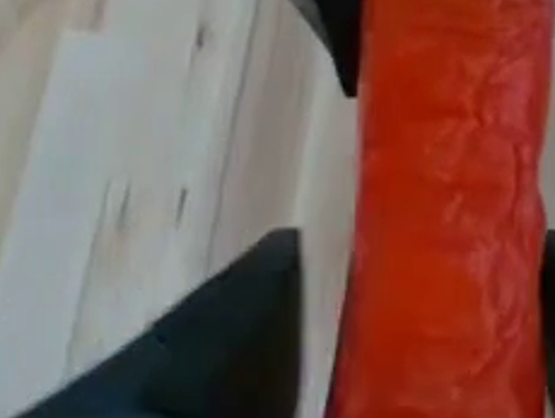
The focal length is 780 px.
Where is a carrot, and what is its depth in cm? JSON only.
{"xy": [435, 411], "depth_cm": 8.9}
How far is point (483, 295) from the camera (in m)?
0.095
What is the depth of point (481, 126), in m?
0.109
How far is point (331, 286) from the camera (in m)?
0.313
